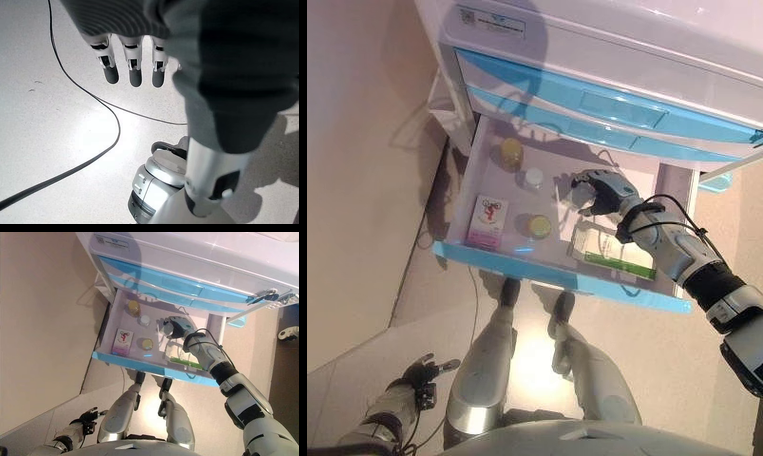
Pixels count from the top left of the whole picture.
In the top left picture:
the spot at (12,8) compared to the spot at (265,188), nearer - The spot at (265,188)
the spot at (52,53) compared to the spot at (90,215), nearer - The spot at (90,215)
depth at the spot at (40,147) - 64 centimeters
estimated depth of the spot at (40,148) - 63 centimeters
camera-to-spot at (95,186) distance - 58 centimeters
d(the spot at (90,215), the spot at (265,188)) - 65 centimeters
